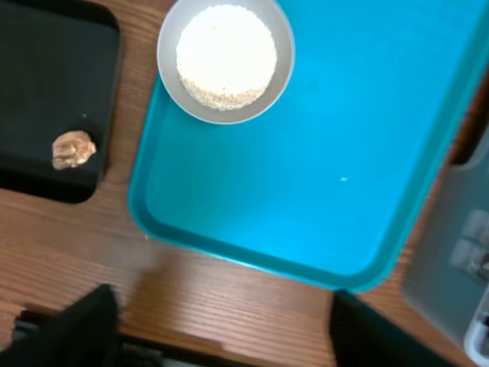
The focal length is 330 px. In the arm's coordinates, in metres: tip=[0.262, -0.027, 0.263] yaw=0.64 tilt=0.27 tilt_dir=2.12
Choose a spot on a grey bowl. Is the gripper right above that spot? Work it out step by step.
Grey bowl: pixel (271, 19)
Where the gripper would land: (216, 168)
Error right in the image ≈ 0.049 m
Error up in the image ≈ 0.142 m
Image right, in the arm's axes = (cos(yaw), sin(yaw)) = (cos(0.64), sin(0.64)) = (0.802, 0.597)
Image up, in the arm's axes = (-sin(yaw), cos(yaw)) = (-0.597, 0.802)
Move = error right × image right + error up × image up = 0.049 × (0.802, 0.597) + 0.142 × (-0.597, 0.802) = (-0.045, 0.143) m
Goal = tip + move = (0.262, -0.027) + (-0.045, 0.143) = (0.217, 0.116) m
Distance to move = √((-0.045)² + 0.143²) = 0.150 m
Lined up (within 0.02 m)? 0.150 ≥ 0.02, so no
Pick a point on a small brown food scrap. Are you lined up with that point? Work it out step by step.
Small brown food scrap: pixel (74, 147)
Where the gripper would land: (216, 168)
Error right in the image ≈ -0.145 m
Error up in the image ≈ 0.023 m
Image right, in the arm's axes = (cos(yaw), sin(yaw)) = (cos(0.64), sin(0.64)) = (0.802, 0.597)
Image up, in the arm's axes = (-sin(yaw), cos(yaw)) = (-0.597, 0.802)
Move = error right × image right + error up × image up = -0.145 × (0.802, 0.597) + 0.023 × (-0.597, 0.802) = (-0.130, -0.068) m
Goal = tip + move = (0.262, -0.027) + (-0.130, -0.068) = (0.132, -0.095) m
Distance to move = √((-0.130)² + (-0.068)²) = 0.147 m
Lined up (within 0.02 m)? 0.147 ≥ 0.02, so no
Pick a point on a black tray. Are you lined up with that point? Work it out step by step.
Black tray: pixel (9, 62)
Where the gripper would land: (216, 168)
Error right in the image ≈ -0.211 m
Error up in the image ≈ 0.106 m
Image right, in the arm's axes = (cos(yaw), sin(yaw)) = (cos(0.64), sin(0.64)) = (0.802, 0.597)
Image up, in the arm's axes = (-sin(yaw), cos(yaw)) = (-0.597, 0.802)
Move = error right × image right + error up × image up = -0.211 × (0.802, 0.597) + 0.106 × (-0.597, 0.802) = (-0.233, -0.041) m
Goal = tip + move = (0.262, -0.027) + (-0.233, -0.041) = (0.029, -0.068) m
Distance to move = √((-0.233)² + (-0.041)²) = 0.237 m
Lined up (within 0.02 m)? 0.237 ≥ 0.02, so no
